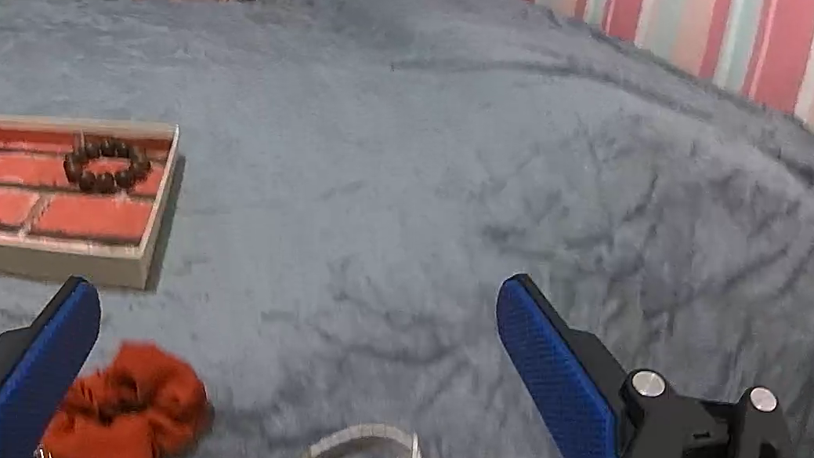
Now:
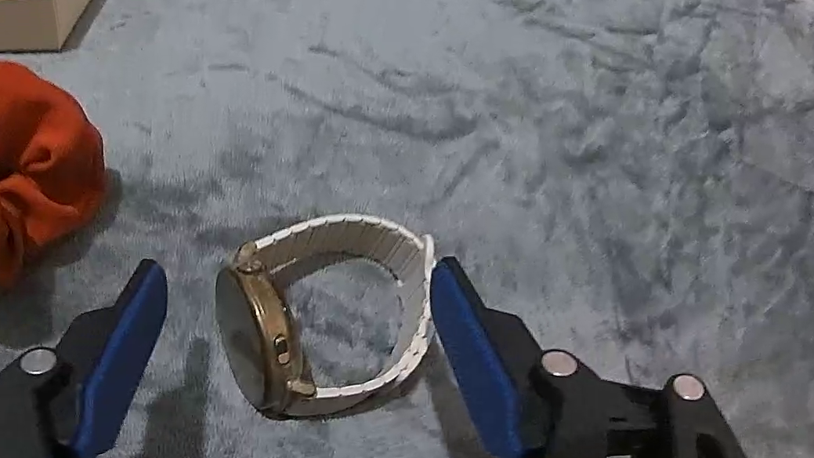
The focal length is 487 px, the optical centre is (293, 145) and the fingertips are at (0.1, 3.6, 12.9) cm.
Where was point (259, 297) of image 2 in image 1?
out of view
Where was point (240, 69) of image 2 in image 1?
[284, 316]
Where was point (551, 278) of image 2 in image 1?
[502, 453]
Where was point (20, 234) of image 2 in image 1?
[155, 445]
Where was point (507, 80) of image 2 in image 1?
[480, 306]
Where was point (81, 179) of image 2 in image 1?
[193, 411]
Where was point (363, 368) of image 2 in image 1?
out of view
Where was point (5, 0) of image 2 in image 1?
[98, 255]
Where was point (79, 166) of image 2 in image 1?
[194, 405]
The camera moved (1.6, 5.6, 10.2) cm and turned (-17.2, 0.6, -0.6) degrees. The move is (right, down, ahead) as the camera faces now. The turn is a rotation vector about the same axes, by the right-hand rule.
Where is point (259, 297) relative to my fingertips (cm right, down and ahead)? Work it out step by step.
Match in image 1: out of view, so can't triangulate
Estimated depth ≈ 12.1 cm
Right of the camera = (x − centre x) × depth / focal length = (259 − 293) × 12.1 / 487 = -0.8 cm
Down from the camera = (y − centre y) × depth / focal length = (297 − 145) × 12.1 / 487 = 3.8 cm
From the fingertips = (right, down, depth) − fingertips = (-0.8, 3.8, 12.1) − (0.1, 3.6, 12.9) = (-0.9, 0.2, -0.8) cm
If I closed now, would that point be between the fingertips? yes
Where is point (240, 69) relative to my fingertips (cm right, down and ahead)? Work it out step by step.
Match in image 1: (284, 316)
Lens distortion: too large to triangulate
Estimated depth ≈ 24.0 cm
Right of the camera = (x − centre x) × depth / focal length = (240 − 293) × 24.0 / 487 = -2.6 cm
Down from the camera = (y − centre y) × depth / focal length = (69 − 145) × 24.0 / 487 = -3.7 cm
From the fingertips = (right, down, depth) − fingertips = (-2.6, -3.7, 24.0) − (0.1, 3.6, 12.9) = (-2.7, -7.3, 11.1) cm
If I closed now, would that point be between the fingertips? no
